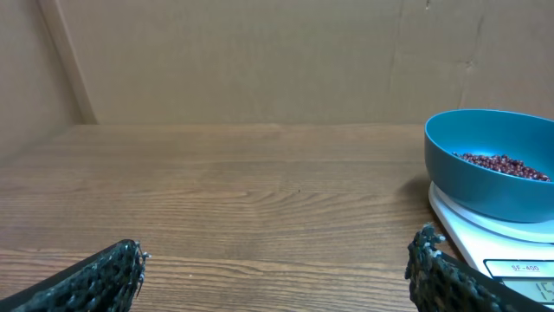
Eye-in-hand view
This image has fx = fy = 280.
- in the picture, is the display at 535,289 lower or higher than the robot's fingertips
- Lower.
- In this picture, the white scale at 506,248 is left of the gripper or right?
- Right.
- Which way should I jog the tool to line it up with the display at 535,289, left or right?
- Right.
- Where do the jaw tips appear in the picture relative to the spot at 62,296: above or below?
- Above.
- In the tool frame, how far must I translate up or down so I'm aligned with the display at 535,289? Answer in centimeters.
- Down 13.2 cm.
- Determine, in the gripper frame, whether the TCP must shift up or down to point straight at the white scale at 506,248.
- Down.
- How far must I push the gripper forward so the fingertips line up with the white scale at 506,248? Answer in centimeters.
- 13.3 cm.
